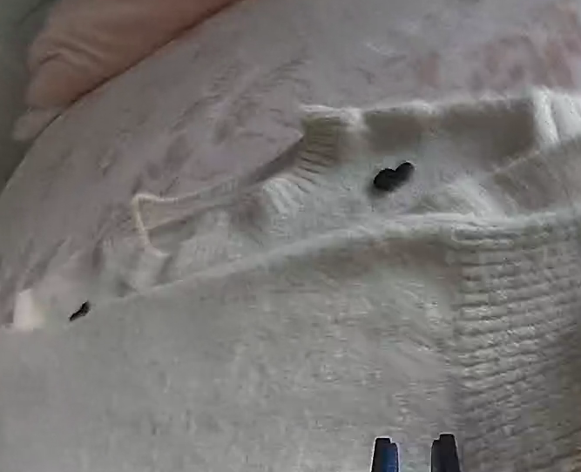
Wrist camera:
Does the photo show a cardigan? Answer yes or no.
Yes
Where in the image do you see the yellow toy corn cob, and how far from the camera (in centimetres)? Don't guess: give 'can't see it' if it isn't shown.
can't see it
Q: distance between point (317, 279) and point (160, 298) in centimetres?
9.2
